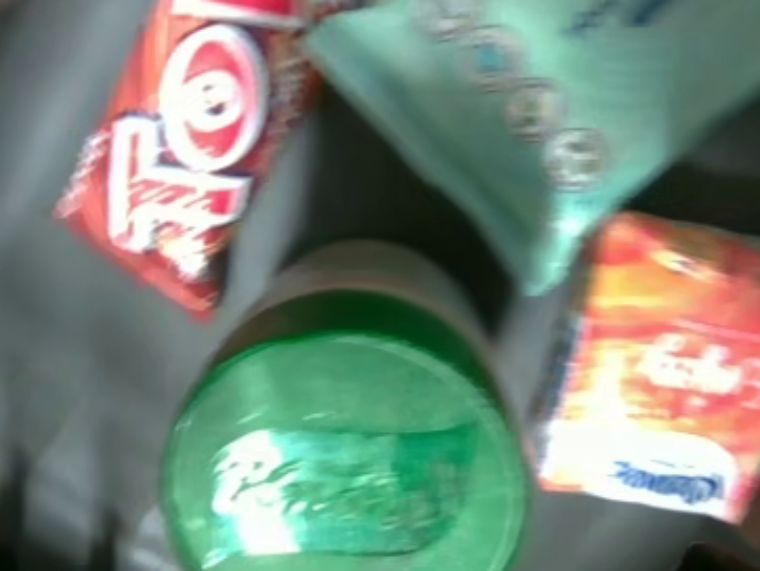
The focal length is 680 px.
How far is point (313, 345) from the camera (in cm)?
11.2
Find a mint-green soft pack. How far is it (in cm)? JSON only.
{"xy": [538, 74], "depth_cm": 15.4}
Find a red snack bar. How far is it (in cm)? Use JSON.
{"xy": [217, 87], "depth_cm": 16.1}
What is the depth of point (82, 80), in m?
0.177
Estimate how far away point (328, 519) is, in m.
0.121
